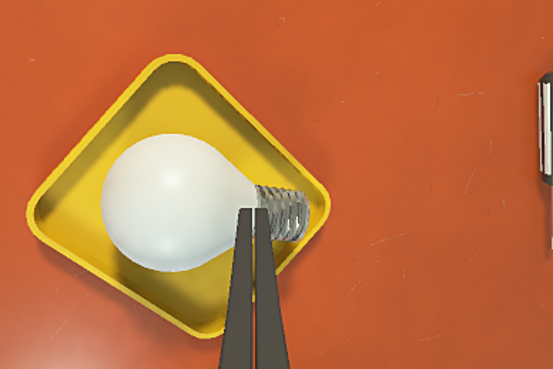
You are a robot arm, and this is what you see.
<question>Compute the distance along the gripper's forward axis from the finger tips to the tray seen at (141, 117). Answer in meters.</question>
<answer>0.056 m</answer>
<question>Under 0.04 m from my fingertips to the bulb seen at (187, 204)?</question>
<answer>Yes</answer>
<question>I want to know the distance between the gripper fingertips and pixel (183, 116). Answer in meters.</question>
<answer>0.070 m</answer>
